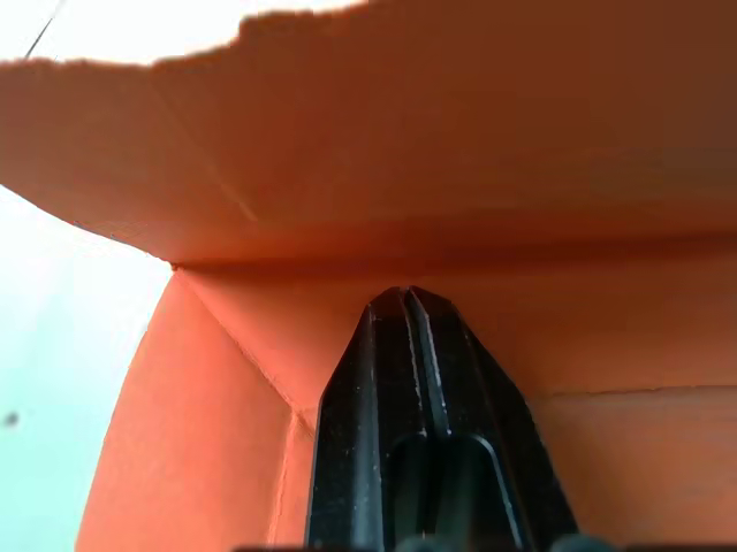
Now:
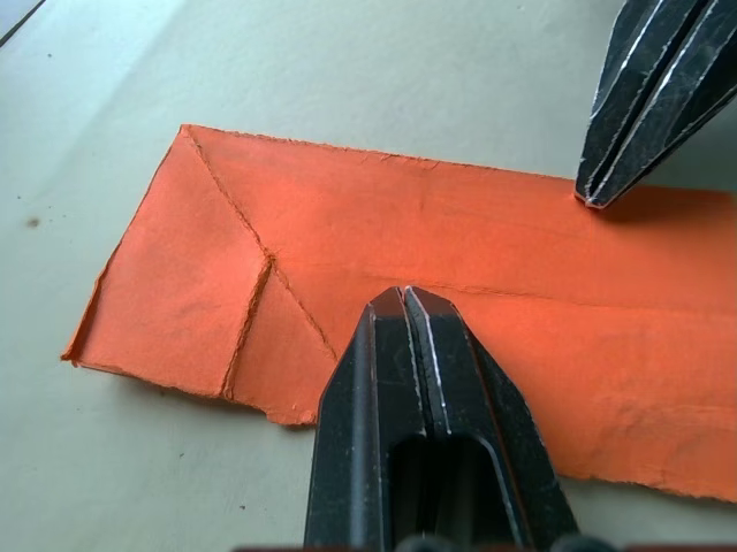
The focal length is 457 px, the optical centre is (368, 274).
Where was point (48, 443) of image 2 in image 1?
out of view
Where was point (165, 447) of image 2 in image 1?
out of view
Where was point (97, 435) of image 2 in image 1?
out of view
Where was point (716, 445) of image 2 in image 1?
out of view
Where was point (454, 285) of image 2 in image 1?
hidden
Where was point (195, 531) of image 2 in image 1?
out of view
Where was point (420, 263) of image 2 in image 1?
hidden
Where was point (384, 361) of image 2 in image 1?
on the gripper
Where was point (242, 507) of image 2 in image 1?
out of view
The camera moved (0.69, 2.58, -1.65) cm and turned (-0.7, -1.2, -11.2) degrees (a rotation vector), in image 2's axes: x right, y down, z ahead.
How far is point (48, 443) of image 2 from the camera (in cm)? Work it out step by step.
Same point in image 1: out of view, so can't triangulate
Depth ≈ 9.7 cm
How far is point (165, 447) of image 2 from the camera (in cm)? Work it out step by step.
Same point in image 1: out of view, so can't triangulate
Depth ≈ 9.5 cm
